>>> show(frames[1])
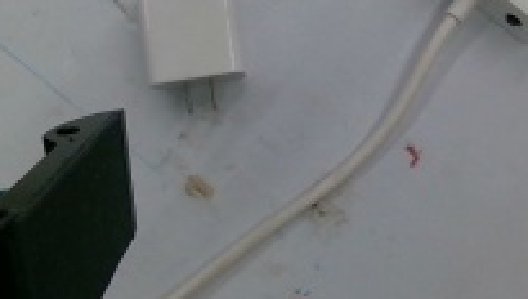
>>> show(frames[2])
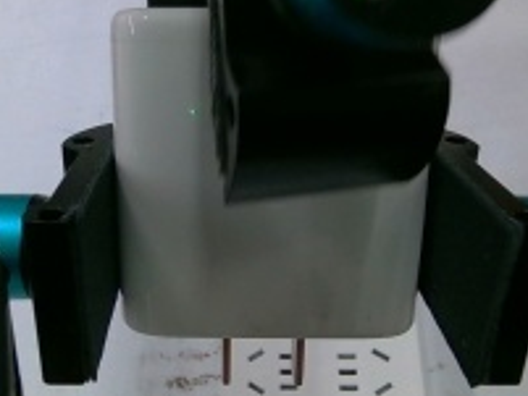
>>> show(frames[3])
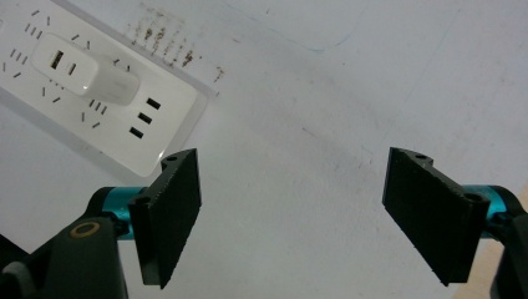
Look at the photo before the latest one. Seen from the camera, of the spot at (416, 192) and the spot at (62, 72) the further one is the spot at (62, 72).
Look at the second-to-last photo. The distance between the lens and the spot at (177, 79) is 0.083 m.
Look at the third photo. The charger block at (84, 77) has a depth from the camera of 0.179 m.
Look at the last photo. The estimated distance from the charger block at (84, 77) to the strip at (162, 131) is 0.065 m.
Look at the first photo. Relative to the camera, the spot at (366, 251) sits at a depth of 0.290 m.
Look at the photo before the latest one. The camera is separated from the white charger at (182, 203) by 0.089 m.
